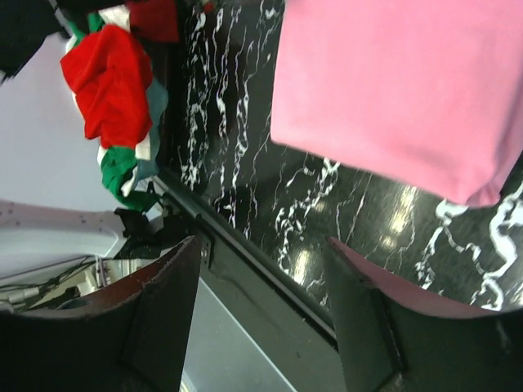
Looking through the camera, the pink cloth at (400, 90) is about 25 cm away.
For the fingers to line up with the pink cloth at (400, 90), the hand should shift 11 cm to the right.
